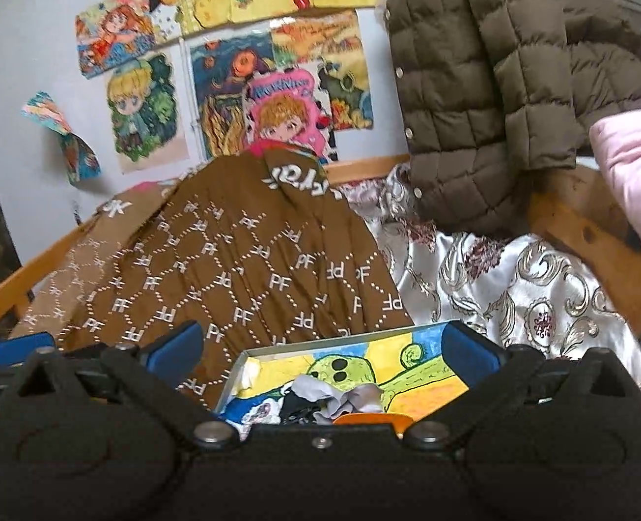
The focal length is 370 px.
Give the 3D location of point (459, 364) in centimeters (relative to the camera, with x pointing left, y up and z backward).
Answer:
(-4.7, -3.5, -11.3)

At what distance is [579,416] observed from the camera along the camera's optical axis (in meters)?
0.052

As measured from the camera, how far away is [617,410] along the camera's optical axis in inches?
1.97

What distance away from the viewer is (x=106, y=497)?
3.8cm

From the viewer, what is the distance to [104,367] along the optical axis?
0.078m

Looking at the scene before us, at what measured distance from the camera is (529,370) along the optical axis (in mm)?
76

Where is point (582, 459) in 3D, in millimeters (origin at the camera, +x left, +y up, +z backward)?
(-43, -33, -42)

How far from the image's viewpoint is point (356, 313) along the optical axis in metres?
0.609

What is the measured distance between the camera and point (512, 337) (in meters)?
0.488

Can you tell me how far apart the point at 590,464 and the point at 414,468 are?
0.031 m

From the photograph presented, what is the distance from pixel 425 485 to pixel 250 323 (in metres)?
0.589

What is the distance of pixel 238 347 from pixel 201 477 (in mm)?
581

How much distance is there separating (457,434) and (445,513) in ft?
0.063

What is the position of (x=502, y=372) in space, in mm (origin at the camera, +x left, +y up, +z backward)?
(-44, -27, -77)

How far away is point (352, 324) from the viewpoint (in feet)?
1.978

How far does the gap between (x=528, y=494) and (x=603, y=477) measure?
0.014 m

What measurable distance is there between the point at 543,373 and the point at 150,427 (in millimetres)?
88

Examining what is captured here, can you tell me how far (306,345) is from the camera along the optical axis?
593 mm
